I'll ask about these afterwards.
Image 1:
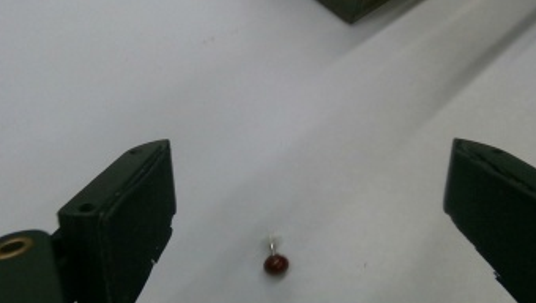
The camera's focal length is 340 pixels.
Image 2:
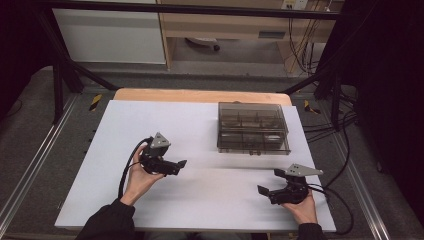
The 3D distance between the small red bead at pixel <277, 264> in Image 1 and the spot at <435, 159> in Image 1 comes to 11 centimeters.
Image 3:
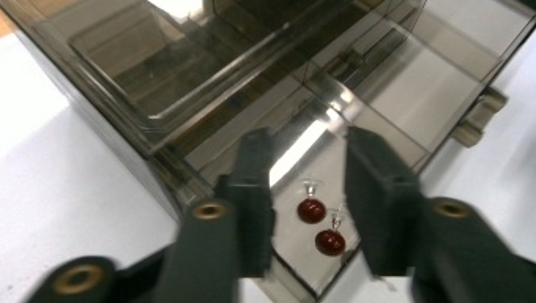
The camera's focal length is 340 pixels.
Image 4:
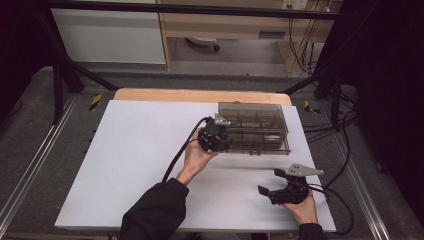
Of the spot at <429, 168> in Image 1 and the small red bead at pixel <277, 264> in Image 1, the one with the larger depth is the spot at <429, 168> in Image 1.
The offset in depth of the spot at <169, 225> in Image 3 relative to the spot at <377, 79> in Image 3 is -6 centimeters.
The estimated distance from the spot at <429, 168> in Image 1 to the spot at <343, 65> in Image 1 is 8 centimeters.
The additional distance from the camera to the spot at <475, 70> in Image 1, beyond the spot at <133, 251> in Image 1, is 15 centimeters.
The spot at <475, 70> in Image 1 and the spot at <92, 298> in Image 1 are 25 centimeters apart.
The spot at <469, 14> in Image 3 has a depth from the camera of 25 centimeters.
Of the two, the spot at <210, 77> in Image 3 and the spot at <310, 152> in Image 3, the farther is the spot at <310, 152> in Image 3.
